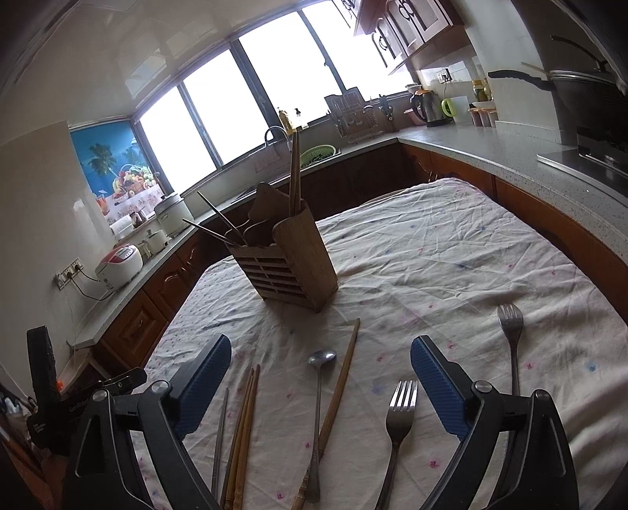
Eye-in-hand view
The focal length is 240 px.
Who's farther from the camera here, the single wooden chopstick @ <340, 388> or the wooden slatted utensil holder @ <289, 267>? the wooden slatted utensil holder
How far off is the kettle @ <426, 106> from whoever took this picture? about 108.9 cm
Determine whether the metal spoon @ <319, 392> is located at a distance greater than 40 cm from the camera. no
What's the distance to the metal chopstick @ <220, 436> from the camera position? about 21.7 cm
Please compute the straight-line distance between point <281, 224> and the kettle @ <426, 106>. about 139.2 cm
